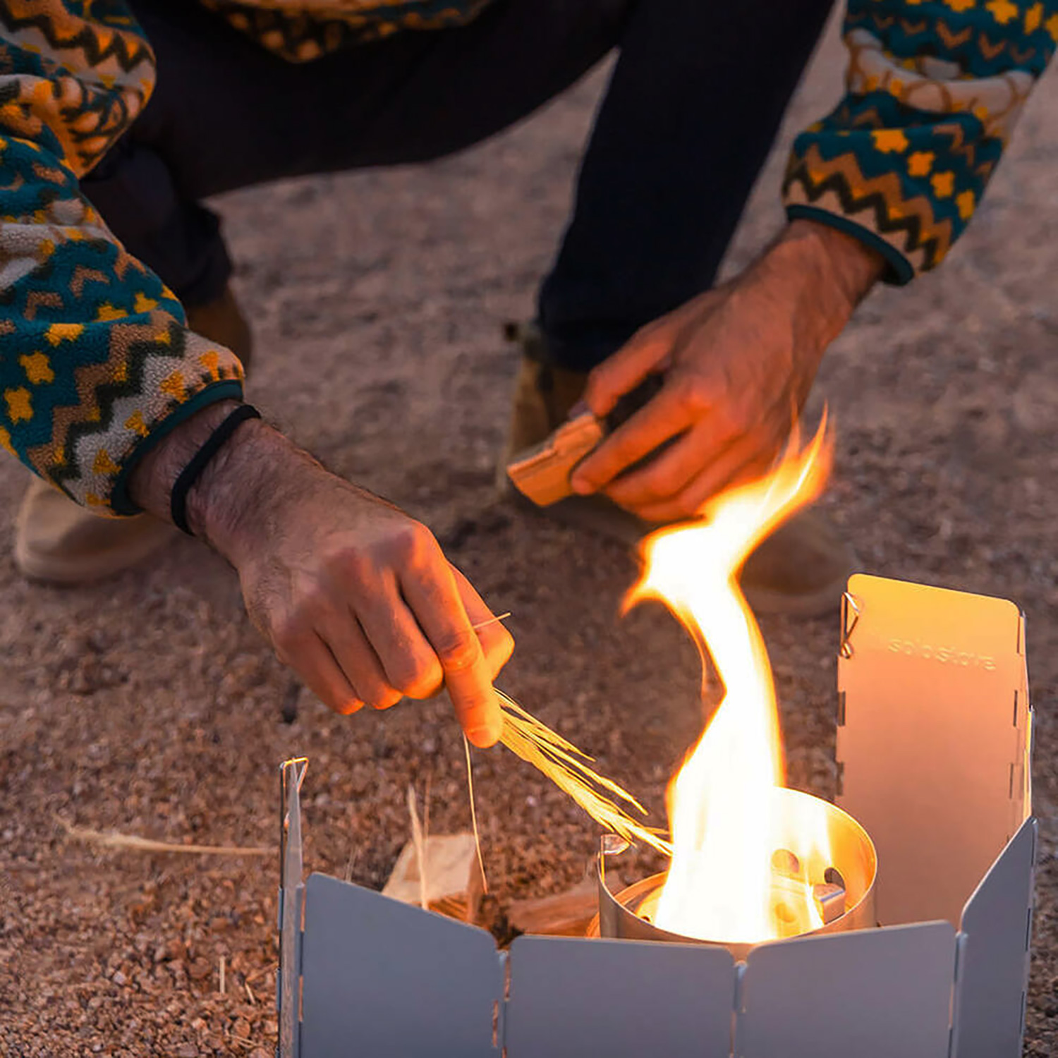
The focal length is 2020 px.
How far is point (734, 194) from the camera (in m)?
1.367
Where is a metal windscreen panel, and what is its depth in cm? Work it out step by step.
Location: (932, 740)
Endpoints: (926, 587), (935, 917)
Size in the image = √((935 - 926)² + (917 - 587)²) = 330 px
Actual size ≈ 15.5 cm
Distance from the camera = focal length × actual size / size in the image = 2020 × 15.5 / 330 = 94.9 cm
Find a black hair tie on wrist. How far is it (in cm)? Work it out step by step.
Location: (202, 461)
Endpoints: (171, 516), (242, 404)
Size in the image = √((242 - 171)² + (516 - 404)²) = 133 px
Actual size ≈ 6.1 cm
Distance from the camera = focal length × actual size / size in the image = 2020 × 6.1 / 133 = 92.6 cm
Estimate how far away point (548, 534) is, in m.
1.438
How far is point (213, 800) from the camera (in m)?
1.178
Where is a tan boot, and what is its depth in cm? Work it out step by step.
Location: (766, 573)
Endpoints: (512, 408), (839, 602)
Size in the image = √((839 - 512)² + (602 - 408)²) = 380 px
Actual size ≈ 25.5 cm
Distance from the camera = focal length × actual size / size in the image = 2020 × 25.5 / 380 = 135.6 cm
